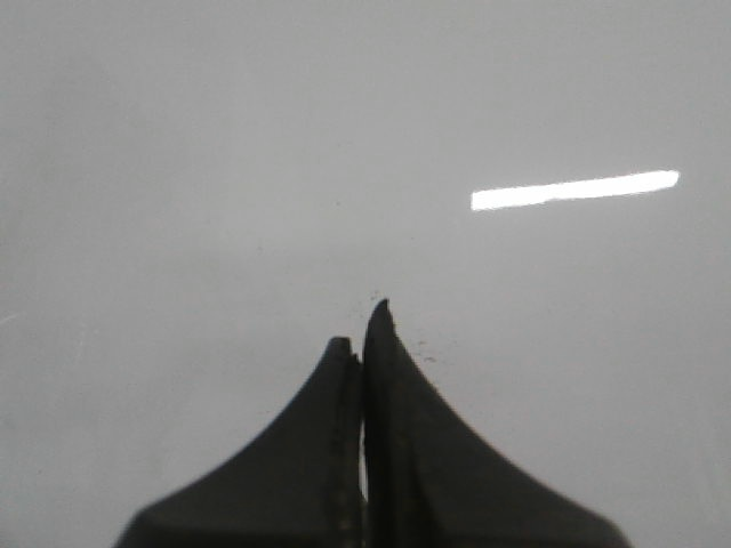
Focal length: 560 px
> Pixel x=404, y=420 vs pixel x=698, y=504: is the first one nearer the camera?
yes
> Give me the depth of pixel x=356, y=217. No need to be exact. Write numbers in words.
thirty-four centimetres
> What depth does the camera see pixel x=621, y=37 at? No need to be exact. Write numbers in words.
thirty-two centimetres
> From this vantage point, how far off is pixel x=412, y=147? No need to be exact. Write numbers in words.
thirty-three centimetres
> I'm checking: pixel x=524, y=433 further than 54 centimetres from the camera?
no
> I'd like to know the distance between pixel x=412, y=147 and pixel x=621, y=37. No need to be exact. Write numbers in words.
thirteen centimetres
